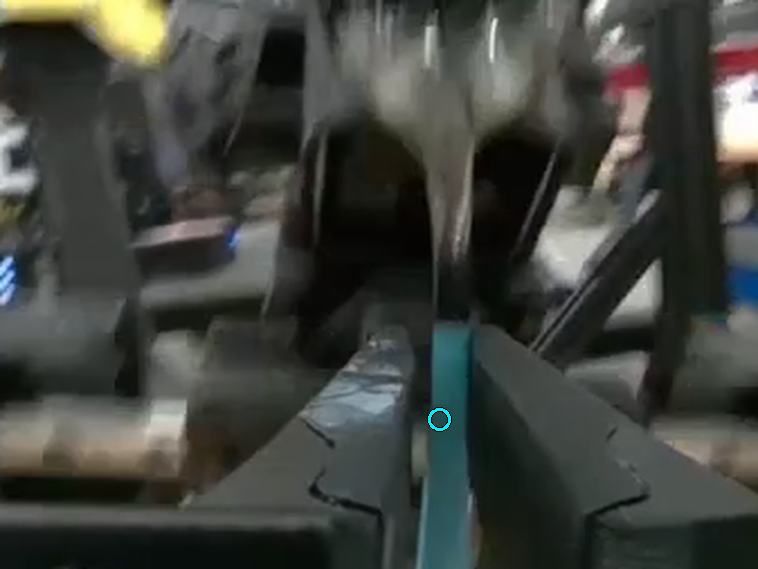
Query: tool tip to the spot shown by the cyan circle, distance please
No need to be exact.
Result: 1 cm.
